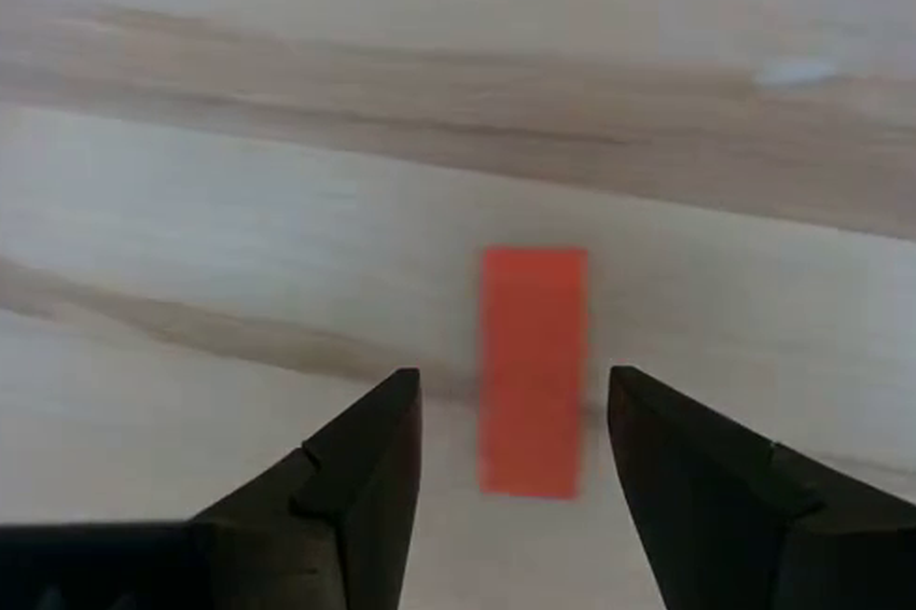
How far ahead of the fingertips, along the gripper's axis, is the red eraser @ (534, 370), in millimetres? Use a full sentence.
The approach-axis offset between the TCP and the red eraser @ (534, 370) is 16 millimetres.
